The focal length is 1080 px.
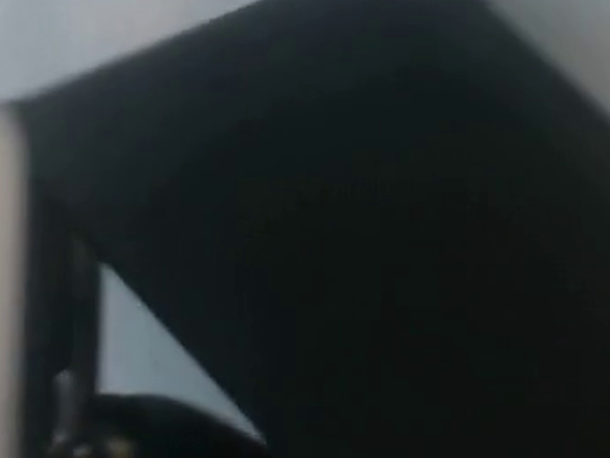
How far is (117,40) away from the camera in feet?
0.815

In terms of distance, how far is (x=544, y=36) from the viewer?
0.196 meters

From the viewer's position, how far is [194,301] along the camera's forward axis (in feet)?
0.424

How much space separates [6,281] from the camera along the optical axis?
0.103 metres

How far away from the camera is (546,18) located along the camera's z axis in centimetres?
19.5

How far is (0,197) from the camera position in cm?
10.5

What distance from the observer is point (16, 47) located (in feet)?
0.866
